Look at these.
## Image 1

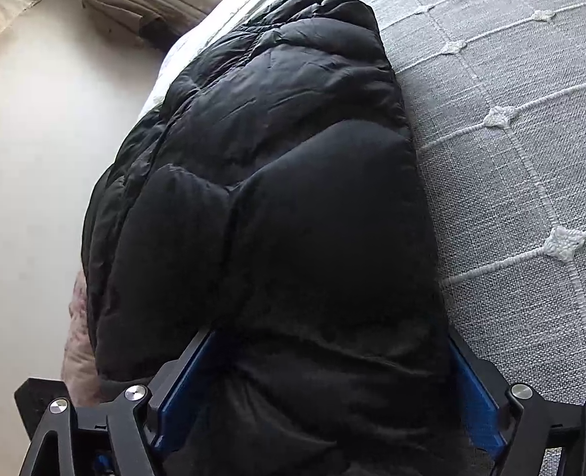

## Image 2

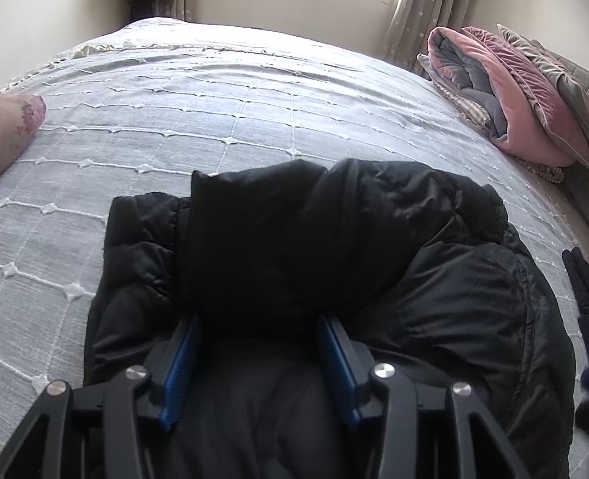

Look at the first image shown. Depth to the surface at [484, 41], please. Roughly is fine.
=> 135 mm
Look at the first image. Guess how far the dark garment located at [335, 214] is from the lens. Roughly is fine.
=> 96 mm
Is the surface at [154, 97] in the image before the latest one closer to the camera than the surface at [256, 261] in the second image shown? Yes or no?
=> No
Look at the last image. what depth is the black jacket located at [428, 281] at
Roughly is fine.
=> 118 mm
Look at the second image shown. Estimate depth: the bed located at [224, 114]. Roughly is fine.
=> 338 mm
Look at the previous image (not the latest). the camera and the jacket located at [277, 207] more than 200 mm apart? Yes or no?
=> No
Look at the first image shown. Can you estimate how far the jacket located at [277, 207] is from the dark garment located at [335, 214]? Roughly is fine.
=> 19 mm
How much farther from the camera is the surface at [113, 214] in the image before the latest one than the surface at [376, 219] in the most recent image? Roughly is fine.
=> 32 mm
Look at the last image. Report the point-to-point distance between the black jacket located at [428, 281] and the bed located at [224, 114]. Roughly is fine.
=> 325 mm
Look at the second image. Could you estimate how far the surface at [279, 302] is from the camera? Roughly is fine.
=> 113 mm
